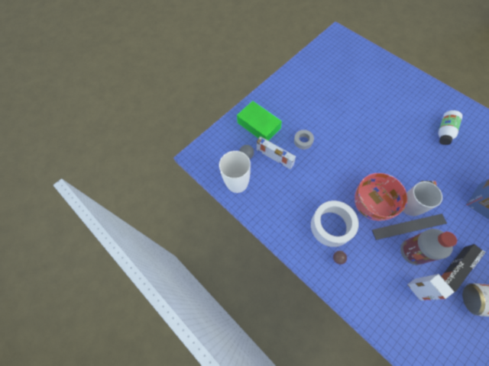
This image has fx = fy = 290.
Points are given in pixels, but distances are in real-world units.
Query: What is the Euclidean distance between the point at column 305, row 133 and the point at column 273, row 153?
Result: 0.12 meters.
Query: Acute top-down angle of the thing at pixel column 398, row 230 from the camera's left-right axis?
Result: 13 degrees.
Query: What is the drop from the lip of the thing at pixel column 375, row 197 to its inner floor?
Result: 0.05 meters.
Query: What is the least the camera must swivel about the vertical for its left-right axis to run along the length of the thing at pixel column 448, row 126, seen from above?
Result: 62 degrees.
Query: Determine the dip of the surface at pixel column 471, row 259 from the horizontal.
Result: 0 degrees.
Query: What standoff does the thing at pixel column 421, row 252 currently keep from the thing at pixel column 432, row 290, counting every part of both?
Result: 0.03 meters.
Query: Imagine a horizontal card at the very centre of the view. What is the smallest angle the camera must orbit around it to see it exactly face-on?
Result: 24 degrees.
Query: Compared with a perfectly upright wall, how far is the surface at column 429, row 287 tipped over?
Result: 1 degree.
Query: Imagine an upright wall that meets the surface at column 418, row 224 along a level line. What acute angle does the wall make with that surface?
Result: 90 degrees.
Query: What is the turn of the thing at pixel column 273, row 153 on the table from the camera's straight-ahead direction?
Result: 51 degrees.
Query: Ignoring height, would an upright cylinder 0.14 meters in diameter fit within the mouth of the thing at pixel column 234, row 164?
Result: No.
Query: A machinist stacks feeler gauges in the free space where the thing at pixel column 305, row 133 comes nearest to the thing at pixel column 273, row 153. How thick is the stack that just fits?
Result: 0.06 meters.
